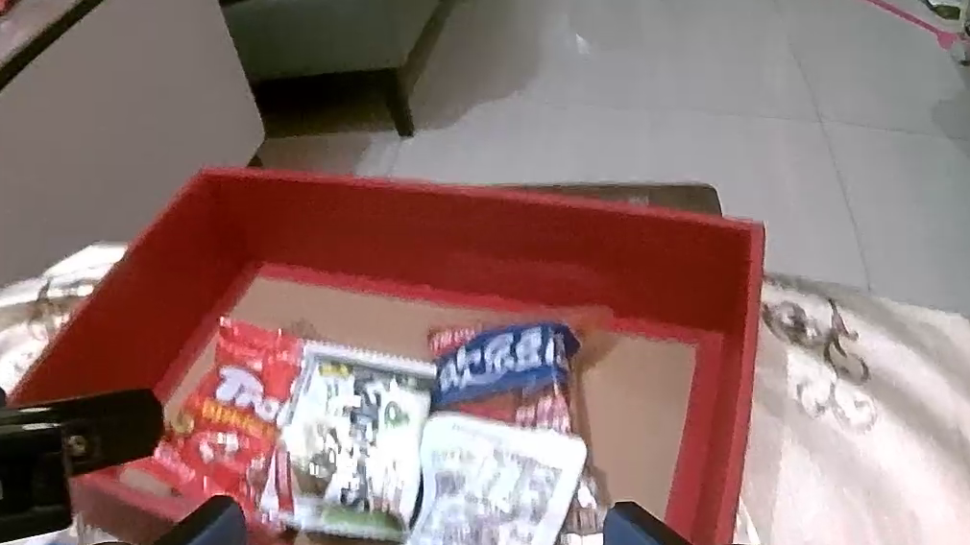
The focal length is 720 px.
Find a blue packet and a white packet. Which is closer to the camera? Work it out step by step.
Blue packet: pixel (507, 361), depth ≈ 29.7 cm
White packet: pixel (497, 505), depth ≈ 25.6 cm
Compare the depths: 25.6 < 29.7
Closer: white packet
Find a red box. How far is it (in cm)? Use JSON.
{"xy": [458, 235], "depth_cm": 33.3}
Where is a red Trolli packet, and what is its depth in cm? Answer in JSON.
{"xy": [240, 411], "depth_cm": 30.4}
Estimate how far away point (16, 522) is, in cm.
10.8
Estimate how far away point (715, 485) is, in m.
0.224
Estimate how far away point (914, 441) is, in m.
0.260
